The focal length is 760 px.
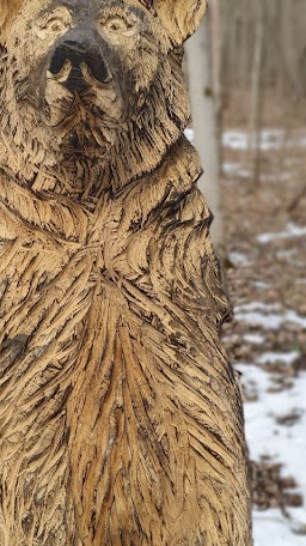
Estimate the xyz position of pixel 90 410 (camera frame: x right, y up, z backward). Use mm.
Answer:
(-141, -308, -1699)

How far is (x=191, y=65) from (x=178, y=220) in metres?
3.07

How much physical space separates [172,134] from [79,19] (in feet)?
1.07

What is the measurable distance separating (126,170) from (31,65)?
0.30m

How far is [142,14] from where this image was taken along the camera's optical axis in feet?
5.72

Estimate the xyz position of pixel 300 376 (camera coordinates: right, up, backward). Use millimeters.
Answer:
(1065, -751, -5583)

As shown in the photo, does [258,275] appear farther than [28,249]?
Yes

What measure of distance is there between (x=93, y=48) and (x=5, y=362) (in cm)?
70

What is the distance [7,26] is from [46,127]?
0.38 metres

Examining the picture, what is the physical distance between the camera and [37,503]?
1.64 metres

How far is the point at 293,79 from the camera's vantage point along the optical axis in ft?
51.1

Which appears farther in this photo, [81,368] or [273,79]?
[273,79]

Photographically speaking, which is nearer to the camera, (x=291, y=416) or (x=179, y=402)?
(x=179, y=402)

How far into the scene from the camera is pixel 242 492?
1.73 m

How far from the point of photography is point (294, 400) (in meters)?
5.20

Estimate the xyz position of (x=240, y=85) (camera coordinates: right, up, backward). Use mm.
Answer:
(2860, 6124, -25509)

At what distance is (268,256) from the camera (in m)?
7.27

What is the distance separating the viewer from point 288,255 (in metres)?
8.21

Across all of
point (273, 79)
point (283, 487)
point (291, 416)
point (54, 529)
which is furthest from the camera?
point (273, 79)

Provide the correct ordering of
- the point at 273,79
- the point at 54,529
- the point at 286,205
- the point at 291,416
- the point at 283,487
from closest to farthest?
the point at 54,529 < the point at 283,487 < the point at 291,416 < the point at 286,205 < the point at 273,79

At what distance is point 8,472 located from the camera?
167cm

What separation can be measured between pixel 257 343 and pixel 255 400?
92 centimetres

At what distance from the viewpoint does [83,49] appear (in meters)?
1.48
